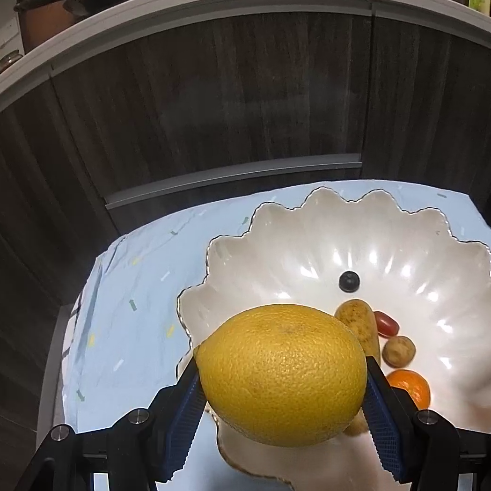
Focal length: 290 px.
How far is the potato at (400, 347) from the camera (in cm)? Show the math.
Real size: about 2.7 cm
Edge pixels: (389, 365), (408, 337)
Apparent size = sqrt((408 - 389)^2 + (365 - 337)^2) = 34 px
Depth = focal length * real size / apparent size = 290 * 2.7 / 34 = 23.0 cm
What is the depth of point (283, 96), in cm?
43.8
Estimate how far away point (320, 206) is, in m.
0.28
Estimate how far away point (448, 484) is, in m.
0.04
